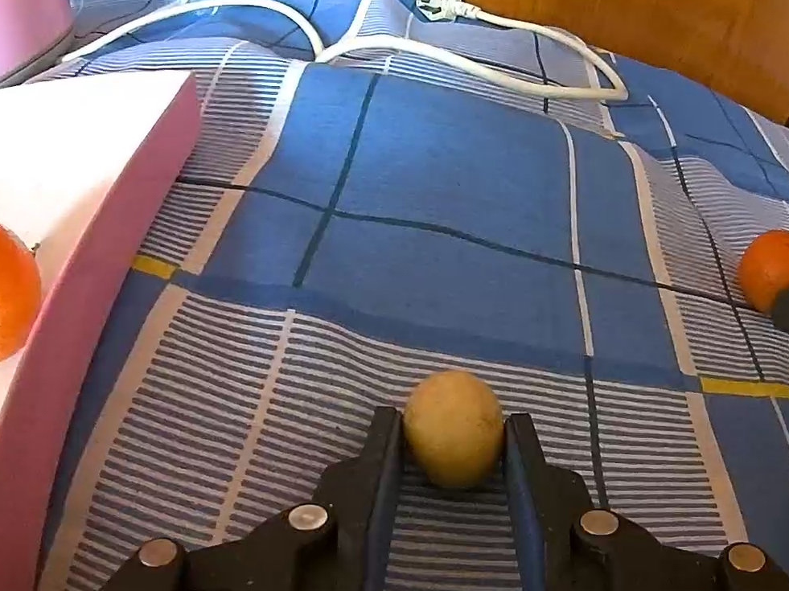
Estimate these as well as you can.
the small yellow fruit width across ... 0.9 inches
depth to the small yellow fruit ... 4.3 inches
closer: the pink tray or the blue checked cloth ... the pink tray
